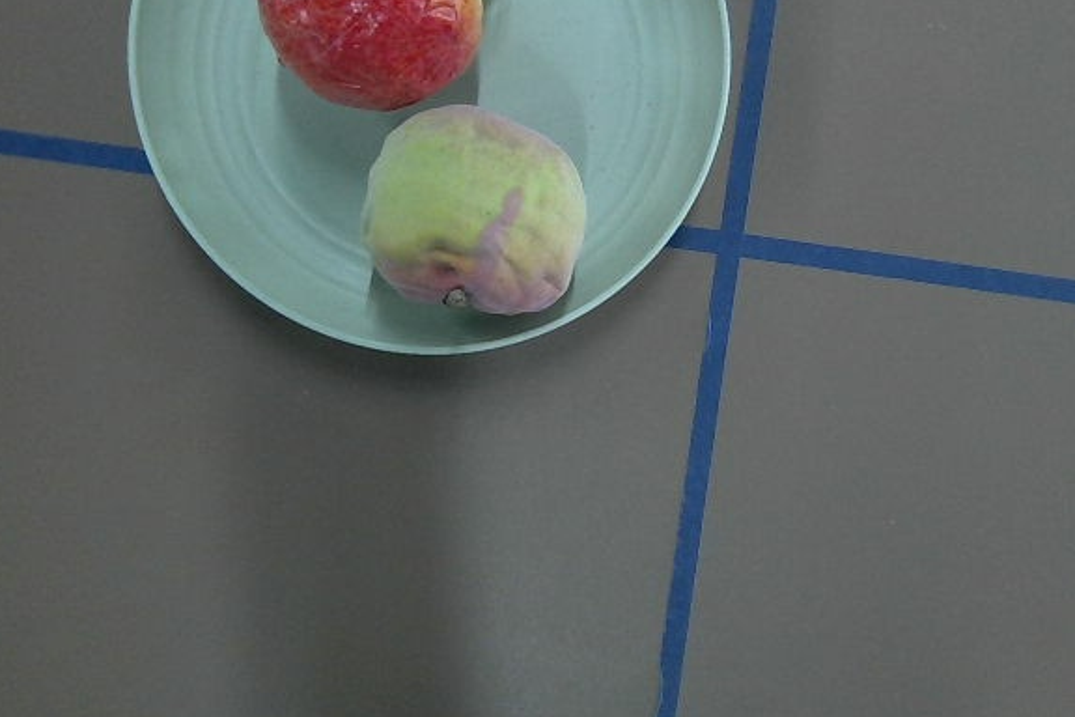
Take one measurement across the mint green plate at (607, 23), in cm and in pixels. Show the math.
Actual size ≈ 22.7 cm
Edges: (131, 90), (726, 90)
Size in the image = 726 - 131 = 595 px
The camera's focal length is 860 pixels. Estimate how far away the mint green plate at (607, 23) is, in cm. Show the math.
Depth = focal length × actual size / size in the image = 860 × 22.7 / 595 = 32.8 cm
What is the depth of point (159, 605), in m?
0.348
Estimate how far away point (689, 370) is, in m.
0.360
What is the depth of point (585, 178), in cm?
35.3
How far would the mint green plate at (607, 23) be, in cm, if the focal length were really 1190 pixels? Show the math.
Depth = focal length × actual size / size in the image = 1190 × 22.7 / 595 = 45.4 cm
